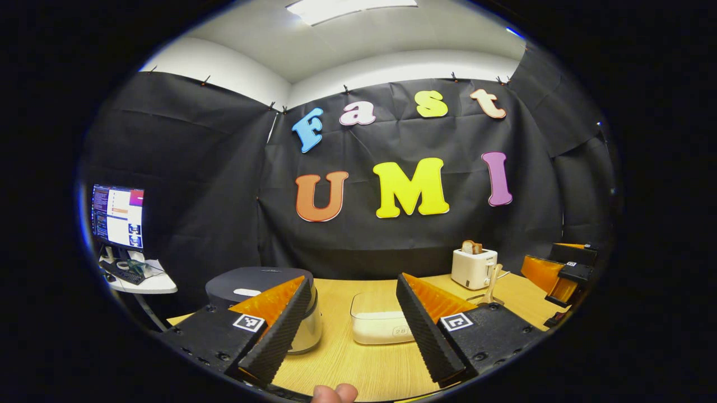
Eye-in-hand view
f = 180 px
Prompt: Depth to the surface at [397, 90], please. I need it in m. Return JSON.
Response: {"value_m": 0.858}

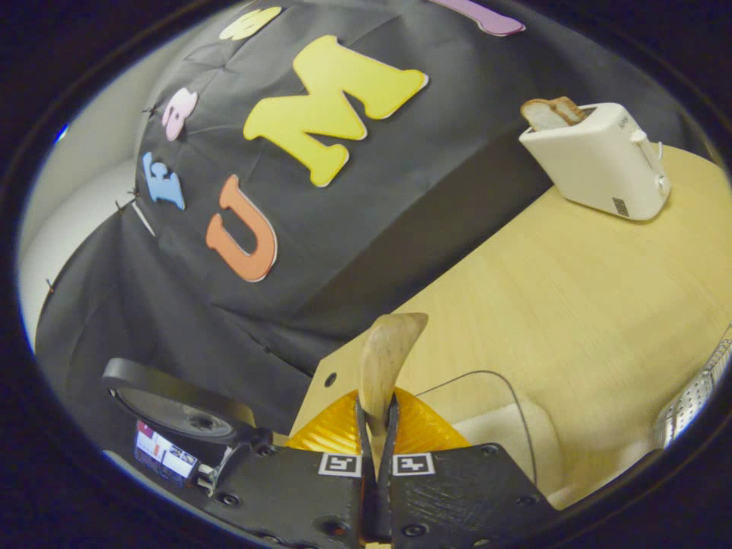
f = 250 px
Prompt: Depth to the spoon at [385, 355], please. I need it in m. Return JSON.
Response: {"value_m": 0.111}

